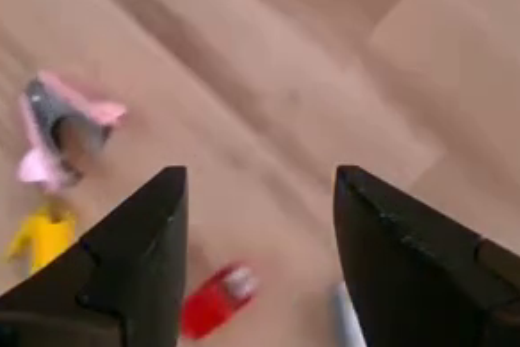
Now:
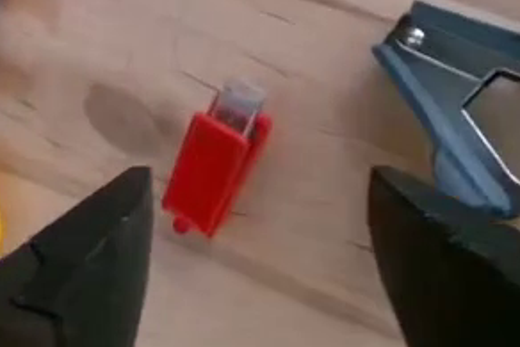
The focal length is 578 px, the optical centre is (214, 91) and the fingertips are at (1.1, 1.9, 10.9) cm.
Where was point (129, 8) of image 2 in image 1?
[193, 171]
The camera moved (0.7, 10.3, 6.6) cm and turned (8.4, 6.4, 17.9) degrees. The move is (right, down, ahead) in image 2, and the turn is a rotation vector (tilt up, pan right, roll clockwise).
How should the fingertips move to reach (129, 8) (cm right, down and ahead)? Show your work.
Match in image 1: (193, 171)
Lens distortion: small
With the camera's turn undone = (193, 171) rotated by (-8.4, -6.4, -17.9) degrees = (167, 272)
Disparity in y = 272 - 8 = 264 px
Pixels from centre = 272 - 91 = 181 px
Depth = (focal length · move down - pixels from centre · move ahead) / disparity = (578 · 10.3 - 181 · 6.6) / 264 = (5953.4 - 1194.6) / 264 = 4758.8 / 264 = 18.0 cm
Right of the camera = (x - centre x) · depth / focal length = (129 - 214) · 18.0 / 578 = -2.6 cm
Down from the camera = (y - centre y) · depth / focal length = (8 - 91) · 18.0 / 578 = -2.6 cm
Offset = (right, down, depth) - fingertips = (-2.6, -2.6, 18.0) - (1.1, 1.9, 10.9) = (-3.7, -4.5, 7.1) cm
If I closed now, would that point be between the fingertips? no
